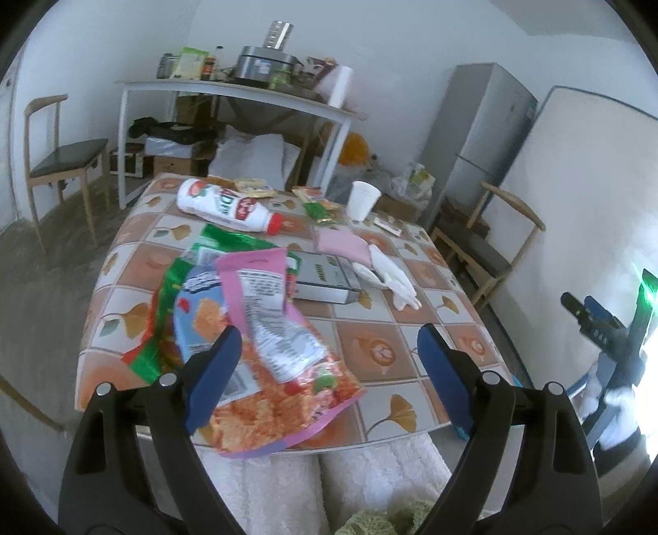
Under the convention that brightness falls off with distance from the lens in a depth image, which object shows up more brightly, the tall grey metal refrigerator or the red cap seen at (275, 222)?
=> the red cap
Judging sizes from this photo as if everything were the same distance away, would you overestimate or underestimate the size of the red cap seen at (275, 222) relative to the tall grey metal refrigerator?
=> overestimate
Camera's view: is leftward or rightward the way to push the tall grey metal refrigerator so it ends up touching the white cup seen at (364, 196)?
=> leftward
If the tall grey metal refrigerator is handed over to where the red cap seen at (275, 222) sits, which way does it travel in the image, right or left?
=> left
